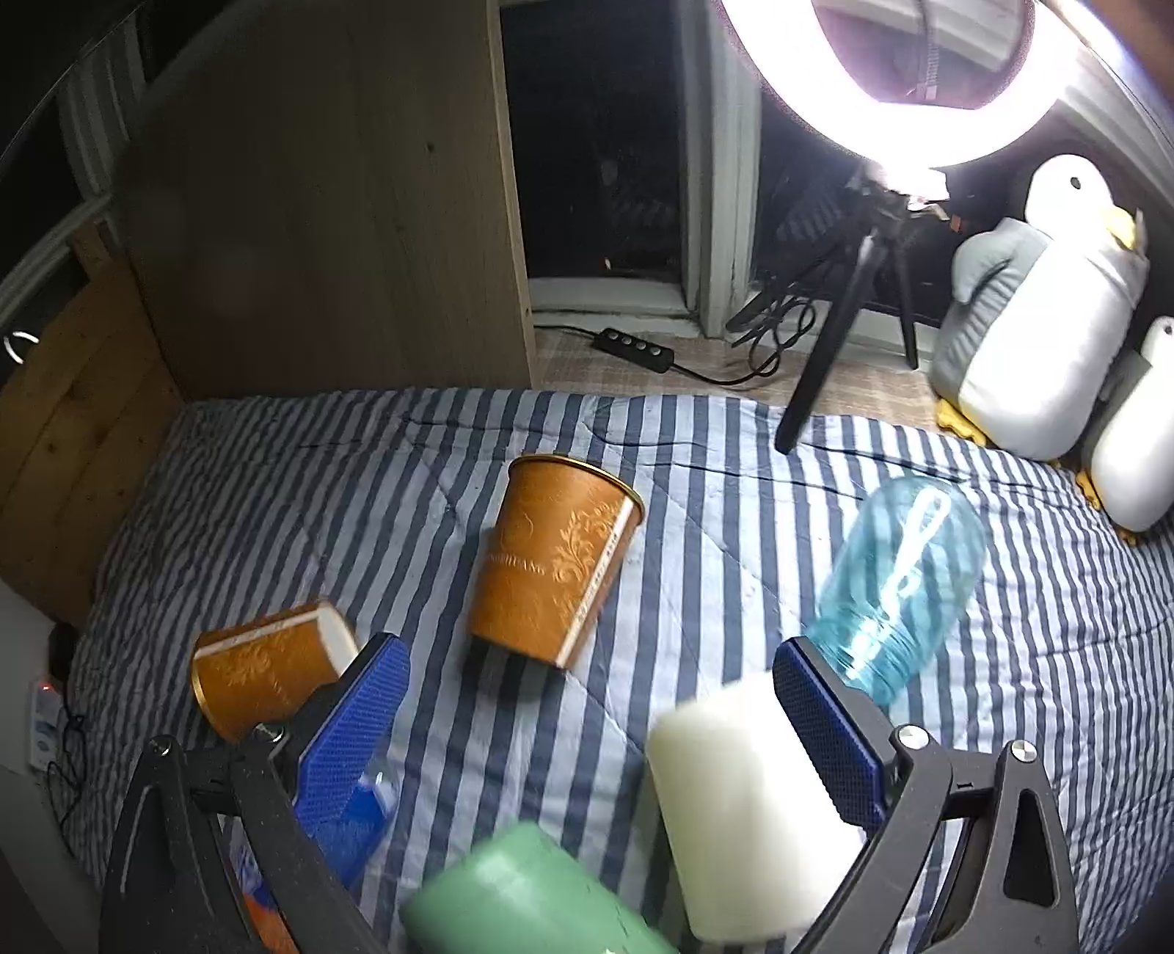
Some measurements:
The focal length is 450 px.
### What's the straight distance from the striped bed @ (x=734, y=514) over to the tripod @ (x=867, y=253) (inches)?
approximately 7.7 in

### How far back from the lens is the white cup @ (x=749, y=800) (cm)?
approximately 12.0 cm

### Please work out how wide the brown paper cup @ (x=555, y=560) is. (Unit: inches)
approximately 2.5 in

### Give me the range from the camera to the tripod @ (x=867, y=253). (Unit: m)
approximately 0.216 m

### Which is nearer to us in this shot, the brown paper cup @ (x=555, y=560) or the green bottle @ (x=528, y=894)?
the green bottle

